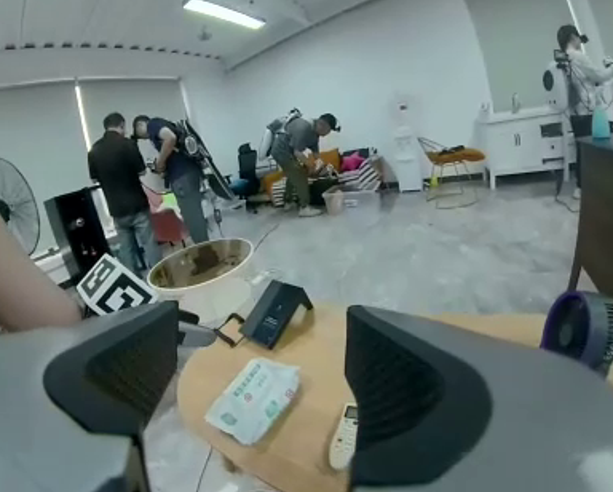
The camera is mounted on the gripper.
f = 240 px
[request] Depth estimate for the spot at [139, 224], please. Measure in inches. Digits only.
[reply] 68.1
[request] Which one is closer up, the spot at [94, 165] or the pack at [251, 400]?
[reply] pack at [251, 400]
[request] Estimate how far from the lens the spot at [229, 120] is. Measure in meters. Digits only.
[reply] 3.882
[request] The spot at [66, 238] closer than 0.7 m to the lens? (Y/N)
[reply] N
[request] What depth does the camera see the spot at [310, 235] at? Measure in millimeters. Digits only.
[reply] 2491
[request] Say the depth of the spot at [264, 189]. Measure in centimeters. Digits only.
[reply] 392.6
